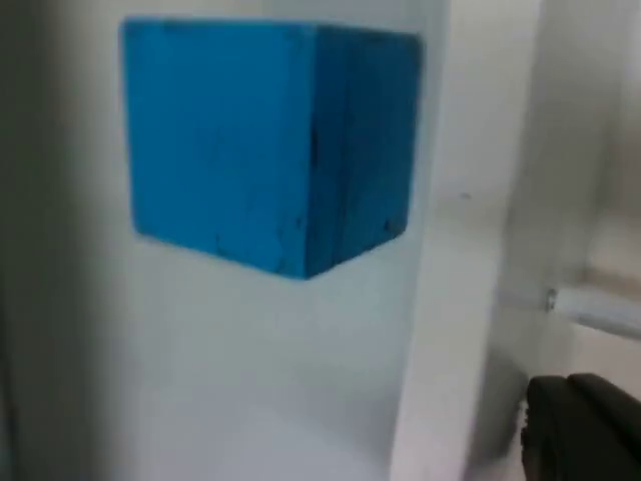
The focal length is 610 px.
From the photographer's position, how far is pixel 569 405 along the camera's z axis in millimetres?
103

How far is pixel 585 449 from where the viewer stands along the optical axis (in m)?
0.089

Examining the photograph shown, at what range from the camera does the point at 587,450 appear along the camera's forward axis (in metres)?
0.089

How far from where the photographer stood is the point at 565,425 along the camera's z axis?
0.096 metres

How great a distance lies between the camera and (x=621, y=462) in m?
0.085

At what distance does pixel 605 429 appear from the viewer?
0.095 m

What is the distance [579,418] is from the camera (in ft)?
0.322

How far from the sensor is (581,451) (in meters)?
0.089

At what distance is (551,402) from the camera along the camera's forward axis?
4.13 inches
